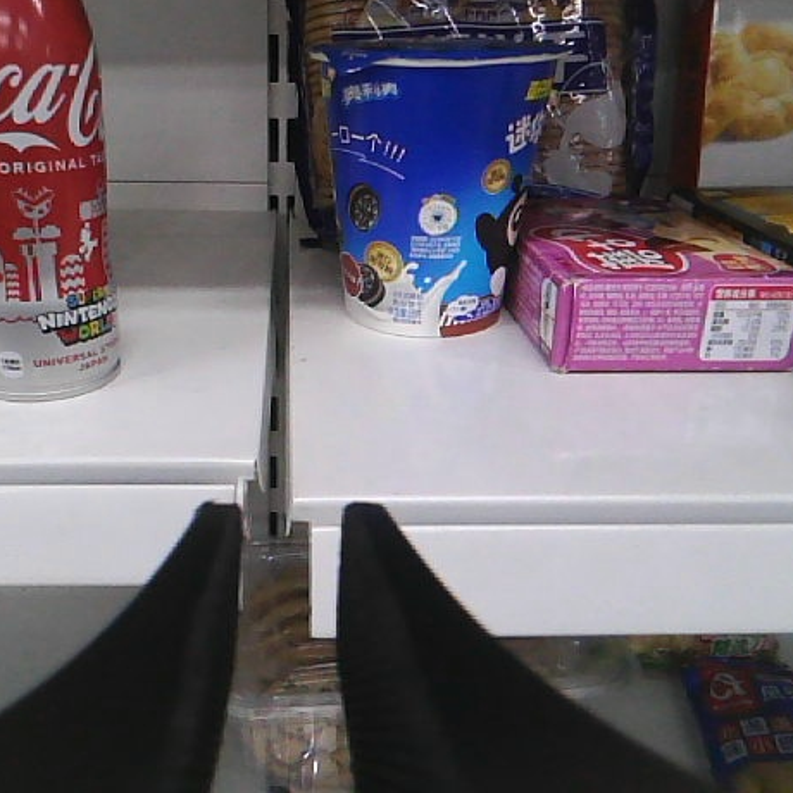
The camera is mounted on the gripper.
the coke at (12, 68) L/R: left
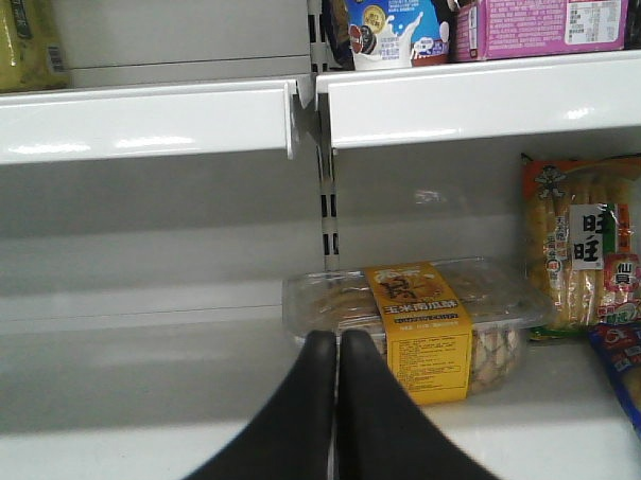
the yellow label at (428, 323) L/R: right
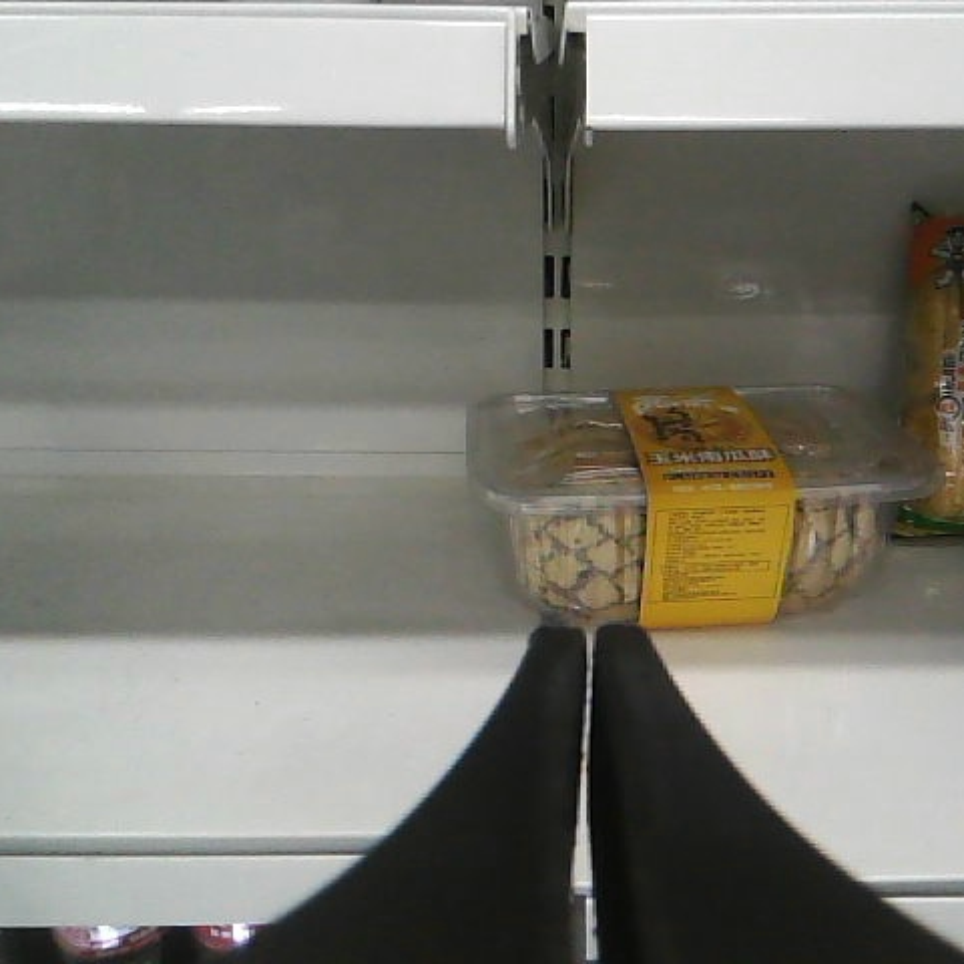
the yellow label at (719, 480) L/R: right
